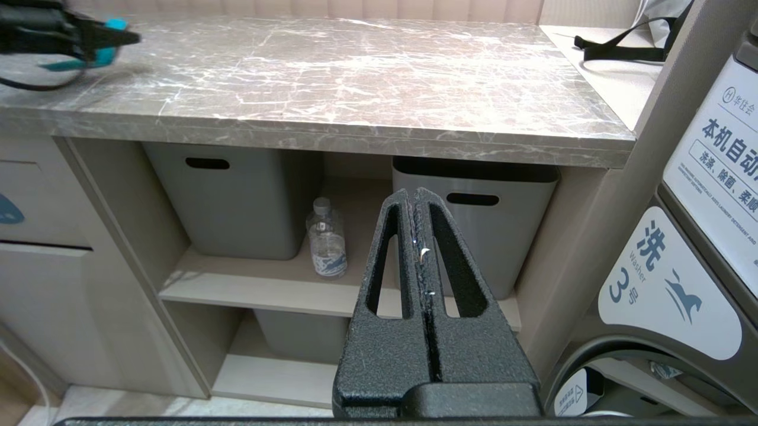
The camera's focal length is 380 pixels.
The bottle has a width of 6.6 cm.
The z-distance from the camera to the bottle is 70.3 cm.
